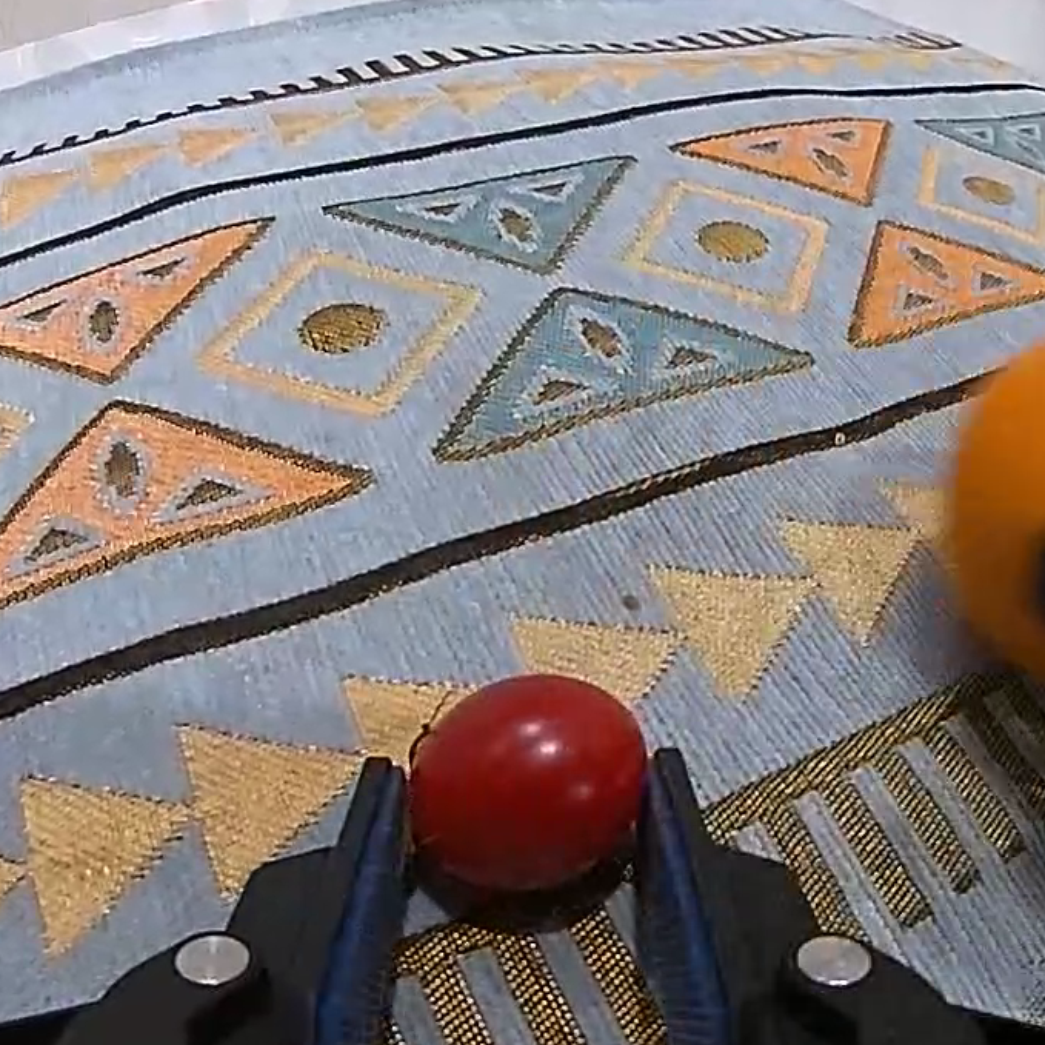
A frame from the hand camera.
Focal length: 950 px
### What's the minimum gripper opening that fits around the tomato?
About 2.8 cm.

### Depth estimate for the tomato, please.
About 10.9 cm.

